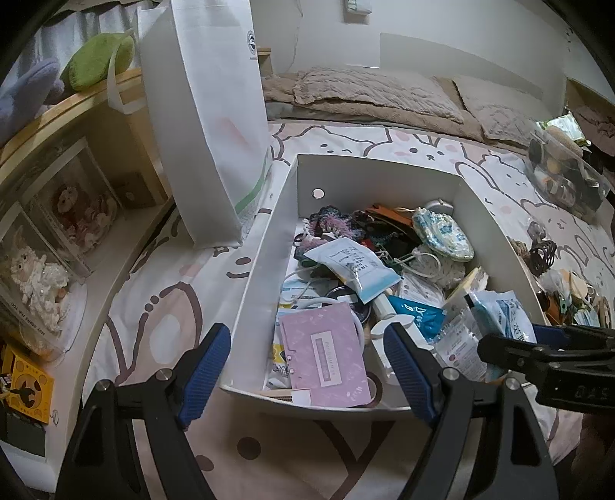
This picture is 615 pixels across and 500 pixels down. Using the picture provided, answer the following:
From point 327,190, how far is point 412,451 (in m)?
0.358

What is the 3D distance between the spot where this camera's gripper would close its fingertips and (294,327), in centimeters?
8.1

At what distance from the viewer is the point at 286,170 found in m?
0.485

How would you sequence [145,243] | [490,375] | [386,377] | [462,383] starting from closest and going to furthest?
[462,383]
[490,375]
[386,377]
[145,243]

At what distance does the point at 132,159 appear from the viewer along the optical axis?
1.028 feet

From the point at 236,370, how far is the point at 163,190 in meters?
0.416

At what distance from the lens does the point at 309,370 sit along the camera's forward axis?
0.192 metres

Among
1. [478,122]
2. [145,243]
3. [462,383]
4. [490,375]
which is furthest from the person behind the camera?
[478,122]

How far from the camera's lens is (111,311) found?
25.5cm

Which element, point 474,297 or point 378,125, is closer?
point 474,297

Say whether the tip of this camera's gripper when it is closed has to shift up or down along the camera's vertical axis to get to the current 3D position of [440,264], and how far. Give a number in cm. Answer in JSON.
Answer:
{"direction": "up", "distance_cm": 3.5}

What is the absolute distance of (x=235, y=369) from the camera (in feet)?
0.428

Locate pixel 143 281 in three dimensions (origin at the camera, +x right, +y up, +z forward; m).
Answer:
(-0.241, -0.026, 0.292)

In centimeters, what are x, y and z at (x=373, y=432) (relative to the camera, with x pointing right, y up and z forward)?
(6.6, -16.1, 17.8)

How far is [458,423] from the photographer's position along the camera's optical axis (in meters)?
0.047

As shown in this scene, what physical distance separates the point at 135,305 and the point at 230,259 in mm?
160

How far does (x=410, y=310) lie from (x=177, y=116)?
1.072 ft

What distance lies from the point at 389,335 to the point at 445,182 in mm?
308

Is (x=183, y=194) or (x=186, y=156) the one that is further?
(x=183, y=194)

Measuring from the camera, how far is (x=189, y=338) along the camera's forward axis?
0.802 ft

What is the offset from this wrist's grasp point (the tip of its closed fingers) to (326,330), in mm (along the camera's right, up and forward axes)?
(19, -23, 70)

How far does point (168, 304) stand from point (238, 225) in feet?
0.488

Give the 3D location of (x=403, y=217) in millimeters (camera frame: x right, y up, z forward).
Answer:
(147, 70, 328)

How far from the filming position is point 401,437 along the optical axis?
0.558ft

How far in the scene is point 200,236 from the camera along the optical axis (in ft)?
1.090

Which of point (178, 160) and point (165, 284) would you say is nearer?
point (178, 160)

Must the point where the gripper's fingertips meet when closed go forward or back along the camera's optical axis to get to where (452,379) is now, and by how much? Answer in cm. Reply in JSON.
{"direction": "back", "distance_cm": 6.5}
